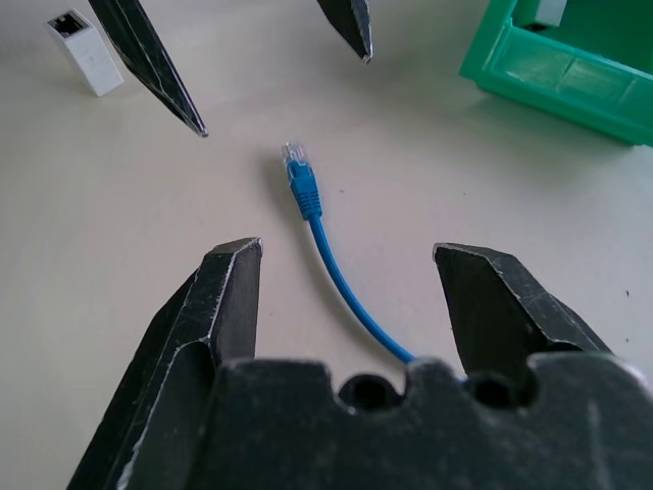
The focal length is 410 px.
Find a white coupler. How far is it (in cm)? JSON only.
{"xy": [85, 50], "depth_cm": 21.3}
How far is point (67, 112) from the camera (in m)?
0.23
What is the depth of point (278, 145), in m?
0.21
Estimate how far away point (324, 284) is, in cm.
18.5
